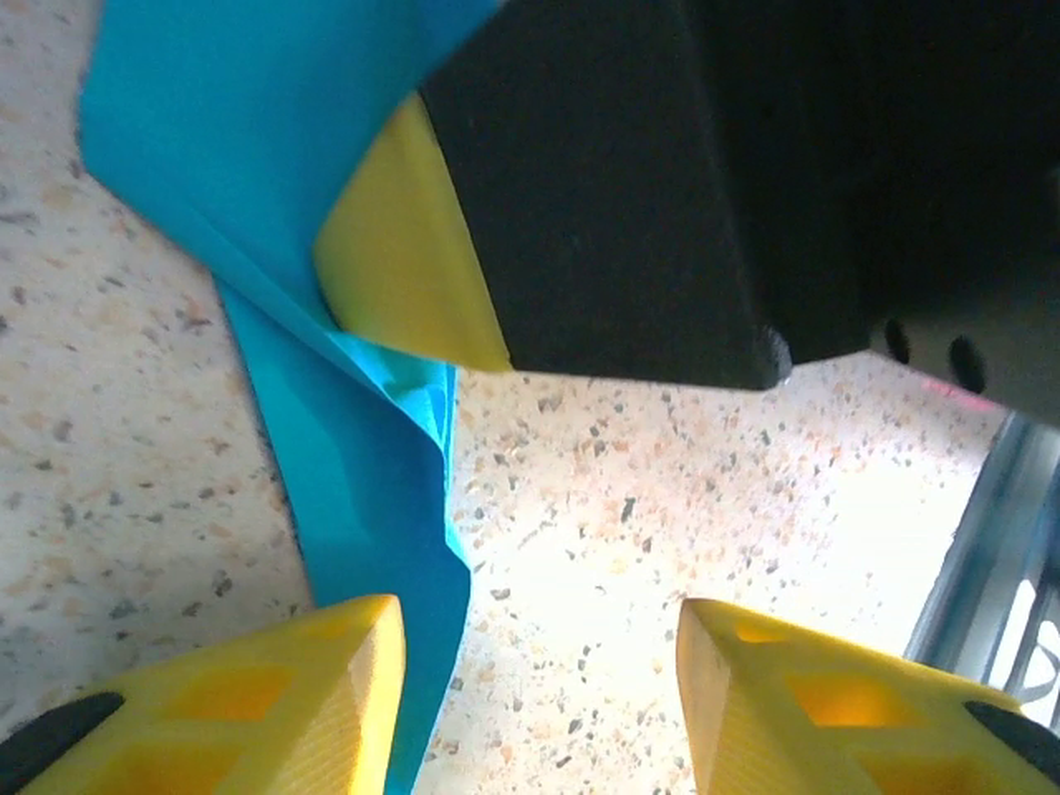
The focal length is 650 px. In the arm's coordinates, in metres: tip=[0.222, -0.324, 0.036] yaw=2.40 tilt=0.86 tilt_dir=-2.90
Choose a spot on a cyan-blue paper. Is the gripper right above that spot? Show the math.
Cyan-blue paper: at (234, 115)
Where the gripper would land: (466, 616)
Offset right in the image ≈ -0.045 m
Offset up in the image ≈ 0.081 m
Image right, in the arm's axes = (cos(yaw), sin(yaw)) = (cos(2.40), sin(2.40)) = (-0.737, 0.675)
Image up, in the arm's axes = (-sin(yaw), cos(yaw)) = (-0.675, -0.737)
Move = offset right · image right + offset up · image up = -0.045 · (-0.737, 0.675) + 0.081 · (-0.675, -0.737) = (-0.022, -0.090) m
Goal = tip + move = (0.222, -0.324) + (-0.022, -0.090) = (0.200, -0.414) m
Length of the move = √((-0.022)² + (-0.090)²) = 0.093 m
Lined up (within 0.02 m)? 0.093 ≥ 0.02, so no
